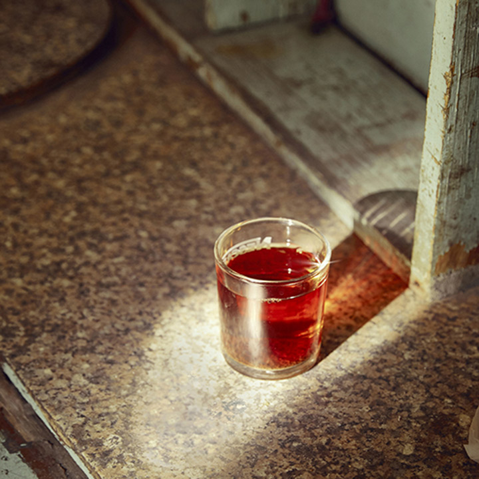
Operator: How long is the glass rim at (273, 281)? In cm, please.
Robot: 7.3 cm
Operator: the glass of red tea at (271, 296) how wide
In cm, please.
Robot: 6.7 cm
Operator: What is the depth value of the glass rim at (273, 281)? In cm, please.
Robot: 62.8 cm
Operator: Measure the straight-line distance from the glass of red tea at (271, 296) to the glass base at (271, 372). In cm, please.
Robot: 6.1 cm
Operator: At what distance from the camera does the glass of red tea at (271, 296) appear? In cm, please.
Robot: 63.6 cm
